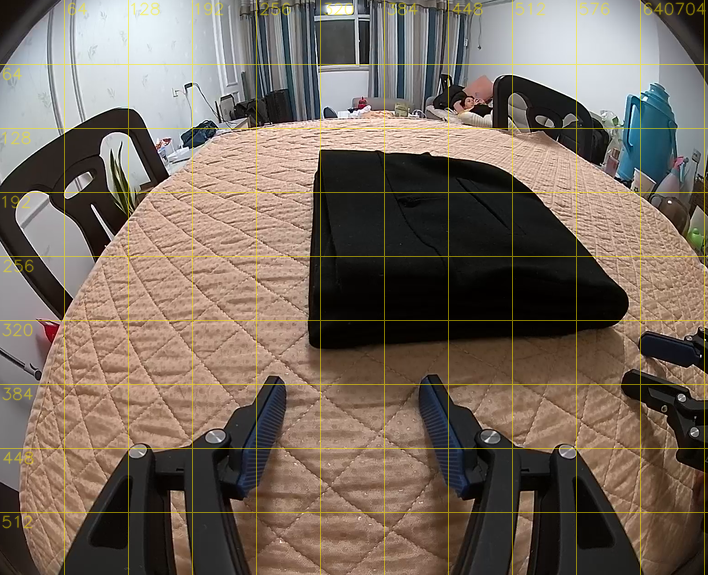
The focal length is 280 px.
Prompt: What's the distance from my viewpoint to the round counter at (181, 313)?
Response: 15.5 centimetres.

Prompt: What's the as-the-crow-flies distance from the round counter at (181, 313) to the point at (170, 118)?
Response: 240.3 centimetres.

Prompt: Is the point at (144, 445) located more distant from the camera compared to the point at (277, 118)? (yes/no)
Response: No.

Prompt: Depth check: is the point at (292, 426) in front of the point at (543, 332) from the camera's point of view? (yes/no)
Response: Yes.

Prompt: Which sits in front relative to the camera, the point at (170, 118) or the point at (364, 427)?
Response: The point at (364, 427).

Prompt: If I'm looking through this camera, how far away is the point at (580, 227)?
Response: 23.7 centimetres.

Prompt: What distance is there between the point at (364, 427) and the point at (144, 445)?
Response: 8.7 centimetres.

